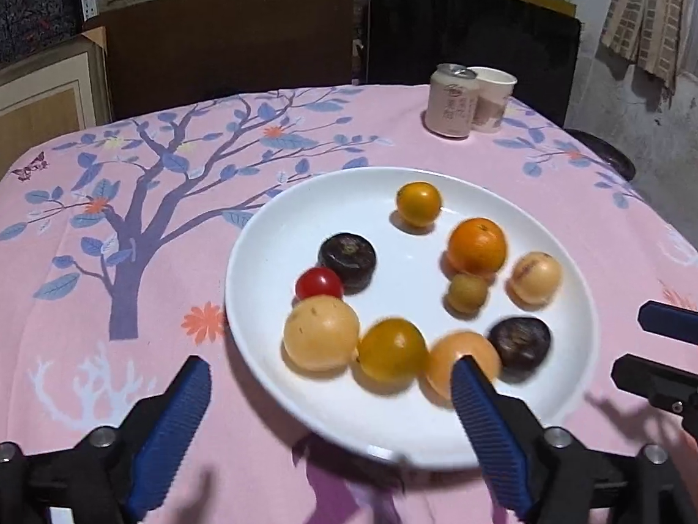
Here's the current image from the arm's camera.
Want the orange at (x=476, y=244) closer to the image centre? Push it from which side, right or left?
right
Would the orange at (x=476, y=244) be cut away before the middle if you cropped the photo bit by bit from its left side?
no
